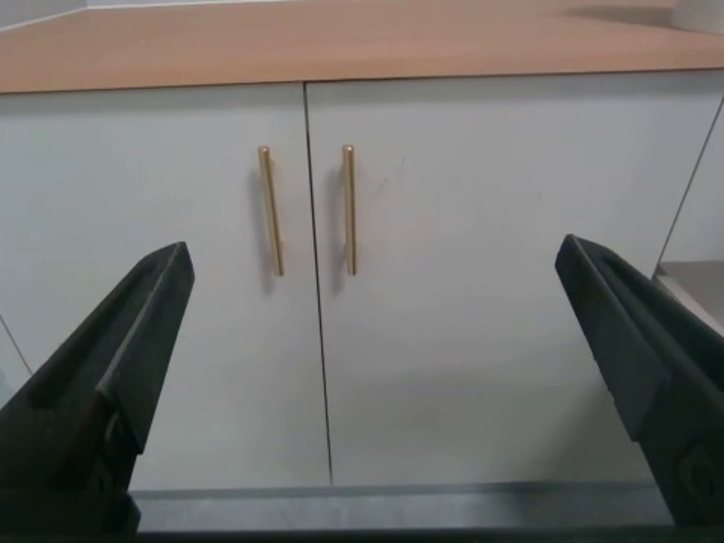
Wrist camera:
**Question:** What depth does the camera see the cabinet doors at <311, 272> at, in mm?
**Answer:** 539 millimetres

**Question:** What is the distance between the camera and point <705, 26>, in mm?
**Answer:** 471 millimetres

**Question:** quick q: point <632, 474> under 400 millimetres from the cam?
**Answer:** no

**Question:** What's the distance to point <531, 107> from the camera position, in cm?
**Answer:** 44.9 centimetres

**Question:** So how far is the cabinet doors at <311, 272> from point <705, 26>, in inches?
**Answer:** 17.5 inches

